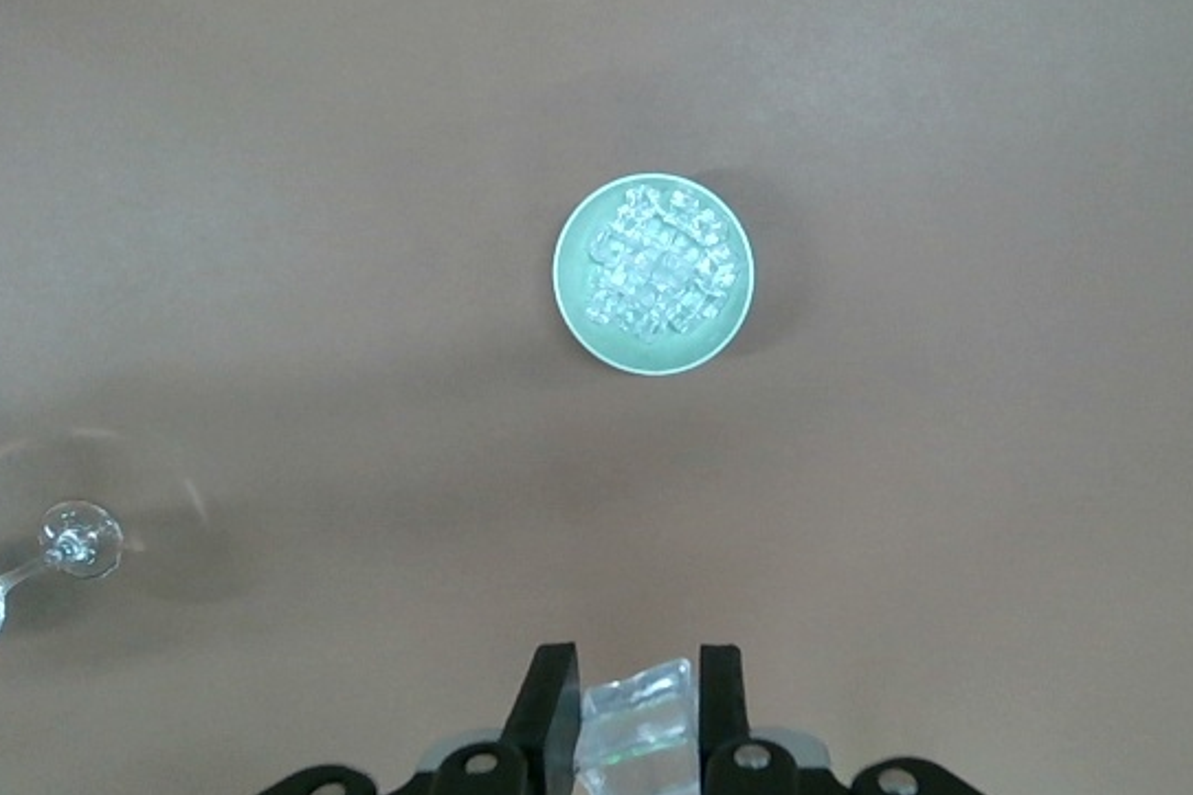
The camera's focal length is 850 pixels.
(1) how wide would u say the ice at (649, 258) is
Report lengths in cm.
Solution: 10.1
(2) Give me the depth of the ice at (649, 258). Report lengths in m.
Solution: 0.587
